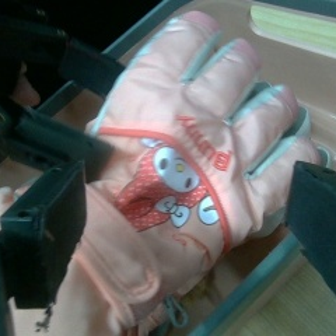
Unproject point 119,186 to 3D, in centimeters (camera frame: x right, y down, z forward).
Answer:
(-2.1, 0.8, 13.2)

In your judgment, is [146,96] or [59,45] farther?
[59,45]

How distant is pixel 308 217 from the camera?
0.272 ft

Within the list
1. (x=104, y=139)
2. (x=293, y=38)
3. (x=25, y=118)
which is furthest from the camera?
(x=293, y=38)

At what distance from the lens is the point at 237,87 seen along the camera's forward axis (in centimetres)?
14.9

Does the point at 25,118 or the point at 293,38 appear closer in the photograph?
the point at 25,118

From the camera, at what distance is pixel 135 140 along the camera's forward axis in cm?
13.6

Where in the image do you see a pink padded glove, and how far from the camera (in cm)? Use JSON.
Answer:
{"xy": [182, 174], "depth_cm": 13.6}

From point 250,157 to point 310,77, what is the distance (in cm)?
11.9

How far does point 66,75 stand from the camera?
0.186 m

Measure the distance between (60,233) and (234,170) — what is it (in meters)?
0.089

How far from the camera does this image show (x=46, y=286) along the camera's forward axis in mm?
66

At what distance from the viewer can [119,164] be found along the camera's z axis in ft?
0.444

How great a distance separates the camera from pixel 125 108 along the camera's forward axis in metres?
0.140

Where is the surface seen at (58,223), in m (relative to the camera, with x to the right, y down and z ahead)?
(-0.026, 0.013, 0.071)

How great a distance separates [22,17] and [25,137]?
107 mm

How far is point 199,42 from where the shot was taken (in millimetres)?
150
